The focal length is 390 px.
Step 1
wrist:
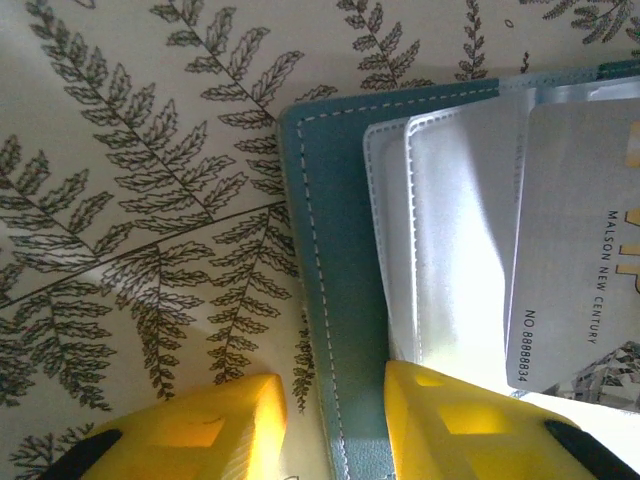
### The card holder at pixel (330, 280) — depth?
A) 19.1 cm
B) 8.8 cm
B

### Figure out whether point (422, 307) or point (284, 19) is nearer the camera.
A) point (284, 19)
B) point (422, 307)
A

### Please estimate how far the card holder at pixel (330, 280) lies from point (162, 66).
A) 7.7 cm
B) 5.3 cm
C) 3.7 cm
B

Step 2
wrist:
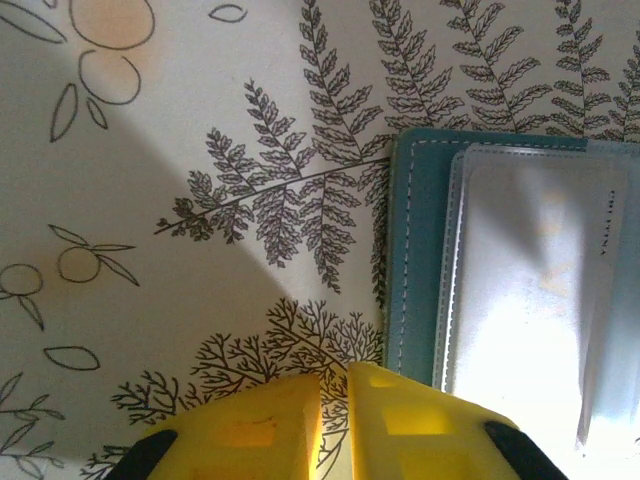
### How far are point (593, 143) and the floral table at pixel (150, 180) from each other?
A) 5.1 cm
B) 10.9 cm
B

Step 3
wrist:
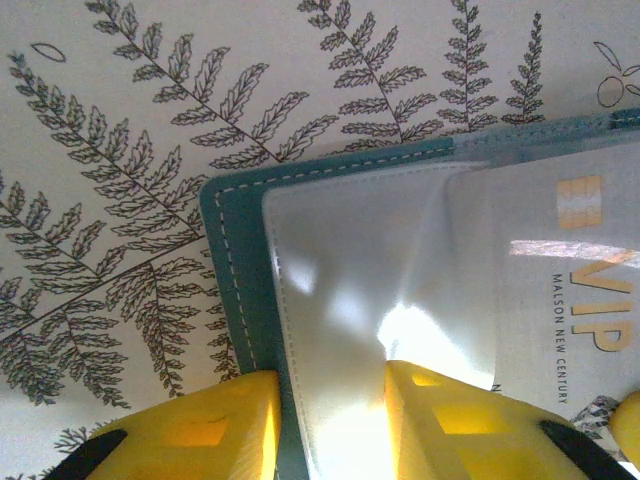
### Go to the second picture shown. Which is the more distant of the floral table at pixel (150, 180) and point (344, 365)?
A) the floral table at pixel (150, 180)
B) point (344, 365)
B

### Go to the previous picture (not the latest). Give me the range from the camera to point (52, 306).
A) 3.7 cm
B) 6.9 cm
B

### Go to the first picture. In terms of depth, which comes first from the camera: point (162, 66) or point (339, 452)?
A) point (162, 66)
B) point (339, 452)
A

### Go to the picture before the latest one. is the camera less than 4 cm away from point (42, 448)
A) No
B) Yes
A

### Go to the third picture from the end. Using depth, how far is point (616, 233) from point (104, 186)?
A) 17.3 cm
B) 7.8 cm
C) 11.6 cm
C

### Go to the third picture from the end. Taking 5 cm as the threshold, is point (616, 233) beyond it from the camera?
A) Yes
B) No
A

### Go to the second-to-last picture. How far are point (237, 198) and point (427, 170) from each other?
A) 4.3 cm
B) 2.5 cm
A

